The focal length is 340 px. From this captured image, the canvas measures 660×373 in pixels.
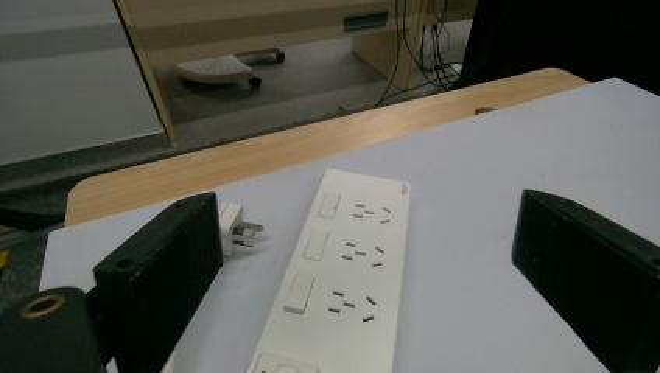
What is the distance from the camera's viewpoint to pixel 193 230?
0.082 m

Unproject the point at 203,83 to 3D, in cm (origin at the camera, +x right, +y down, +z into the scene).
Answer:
(-67.0, -54.7, 177.2)

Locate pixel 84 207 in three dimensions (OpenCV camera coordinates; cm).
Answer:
(-25.6, 2.2, 34.9)

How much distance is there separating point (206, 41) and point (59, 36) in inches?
16.89

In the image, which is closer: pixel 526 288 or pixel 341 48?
pixel 526 288

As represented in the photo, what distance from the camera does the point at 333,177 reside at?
32.6cm

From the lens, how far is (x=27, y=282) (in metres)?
0.948

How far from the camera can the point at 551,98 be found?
0.501 meters

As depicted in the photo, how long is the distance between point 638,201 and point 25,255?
4.657 ft

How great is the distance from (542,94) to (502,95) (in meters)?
0.073

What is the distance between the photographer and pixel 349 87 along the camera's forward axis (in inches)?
69.59

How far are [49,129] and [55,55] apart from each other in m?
0.279

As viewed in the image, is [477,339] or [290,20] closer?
[477,339]

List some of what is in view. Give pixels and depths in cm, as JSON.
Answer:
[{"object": "plug", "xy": [237, 232], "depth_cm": 27.5}, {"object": "strip", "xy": [343, 280], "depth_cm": 24.6}]

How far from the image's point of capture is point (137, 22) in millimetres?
1096

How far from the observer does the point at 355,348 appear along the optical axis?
0.695ft

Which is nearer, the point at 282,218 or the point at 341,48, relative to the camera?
the point at 282,218

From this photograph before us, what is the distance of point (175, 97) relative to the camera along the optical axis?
166.6 centimetres
